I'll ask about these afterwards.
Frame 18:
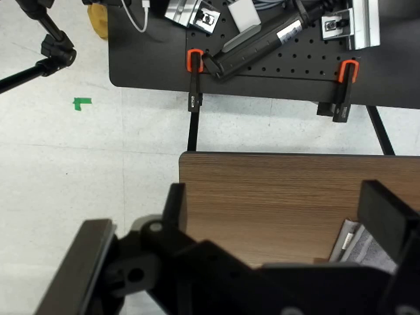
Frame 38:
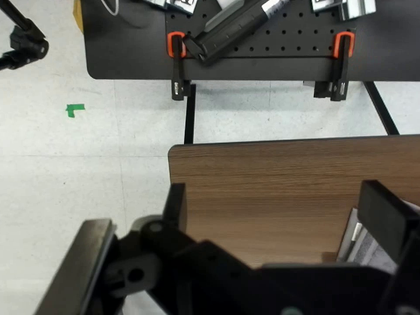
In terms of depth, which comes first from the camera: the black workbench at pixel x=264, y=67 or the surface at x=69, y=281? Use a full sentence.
Of the black workbench at pixel x=264, y=67 and the surface at x=69, y=281, the lower depth value goes to the surface at x=69, y=281.
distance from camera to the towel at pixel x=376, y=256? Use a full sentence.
Relative to the camera, the towel at pixel x=376, y=256 sits at a depth of 62.8 cm.
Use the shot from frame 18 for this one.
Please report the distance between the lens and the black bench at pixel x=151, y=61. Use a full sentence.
The z-distance from the camera to the black bench at pixel x=151, y=61 is 60.2 cm.
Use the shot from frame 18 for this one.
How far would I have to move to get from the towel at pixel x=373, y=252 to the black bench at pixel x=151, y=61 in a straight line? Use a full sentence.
The distance separating the towel at pixel x=373, y=252 and the black bench at pixel x=151, y=61 is roughly 60.4 cm.
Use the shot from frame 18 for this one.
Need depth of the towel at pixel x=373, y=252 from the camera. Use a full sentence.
Looking through the camera, the towel at pixel x=373, y=252 is about 67.7 cm away.
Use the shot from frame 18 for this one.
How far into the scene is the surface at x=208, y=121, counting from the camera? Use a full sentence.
In camera coordinates, the surface at x=208, y=121 has a depth of 135.8 cm.
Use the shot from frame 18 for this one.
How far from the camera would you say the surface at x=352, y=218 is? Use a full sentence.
Looking through the camera, the surface at x=352, y=218 is about 67.5 cm away.
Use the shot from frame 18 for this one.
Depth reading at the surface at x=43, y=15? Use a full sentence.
The camera's distance to the surface at x=43, y=15 comes out to 50.0 cm.
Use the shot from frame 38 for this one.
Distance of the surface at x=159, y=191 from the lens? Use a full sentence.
The surface at x=159, y=191 appears at a camera distance of 143.9 cm.
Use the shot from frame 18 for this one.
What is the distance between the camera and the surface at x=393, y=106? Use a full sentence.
From the look of it, the surface at x=393, y=106 is 59.7 cm from the camera.
